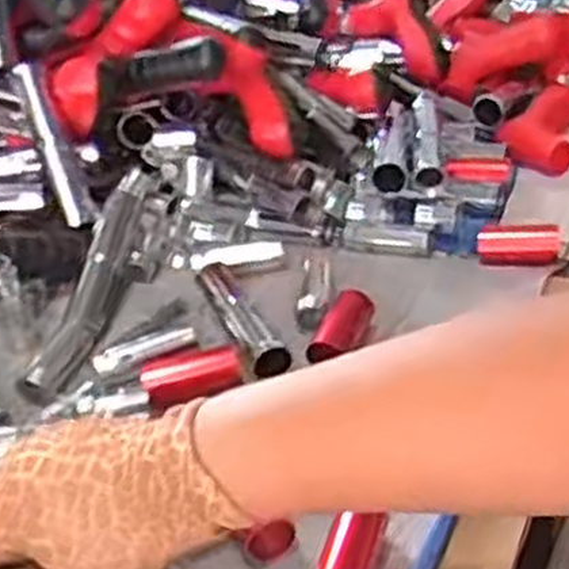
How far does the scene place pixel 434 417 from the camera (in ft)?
1.381

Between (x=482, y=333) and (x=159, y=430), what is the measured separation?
0.149 m

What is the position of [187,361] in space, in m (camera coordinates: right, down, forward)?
(-0.063, 0.051, 0.700)

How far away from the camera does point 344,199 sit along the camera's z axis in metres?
0.839

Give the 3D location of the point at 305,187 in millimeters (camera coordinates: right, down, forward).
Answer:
(18, -79, 845)

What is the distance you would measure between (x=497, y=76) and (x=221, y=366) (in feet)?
1.479

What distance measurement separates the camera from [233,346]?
701 mm

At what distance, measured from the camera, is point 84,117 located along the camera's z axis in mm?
832

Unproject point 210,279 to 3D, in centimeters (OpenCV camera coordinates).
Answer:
(-5.4, -0.3, 78.1)

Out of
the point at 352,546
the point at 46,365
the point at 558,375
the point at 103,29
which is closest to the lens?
the point at 558,375

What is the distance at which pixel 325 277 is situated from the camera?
0.772m

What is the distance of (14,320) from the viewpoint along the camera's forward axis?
2.534ft

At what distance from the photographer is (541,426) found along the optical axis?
408mm

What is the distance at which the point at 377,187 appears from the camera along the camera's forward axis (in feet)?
2.695

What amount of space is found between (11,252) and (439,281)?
1.025ft

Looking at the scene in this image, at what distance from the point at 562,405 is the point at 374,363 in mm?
81

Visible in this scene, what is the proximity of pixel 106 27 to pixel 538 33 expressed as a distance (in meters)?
0.392

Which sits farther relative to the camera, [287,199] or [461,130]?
[461,130]

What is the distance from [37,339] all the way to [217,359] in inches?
6.07

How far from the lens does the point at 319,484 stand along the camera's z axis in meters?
0.436

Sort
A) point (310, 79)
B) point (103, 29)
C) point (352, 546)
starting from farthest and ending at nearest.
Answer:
point (310, 79) > point (103, 29) > point (352, 546)

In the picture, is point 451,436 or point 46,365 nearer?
point 451,436
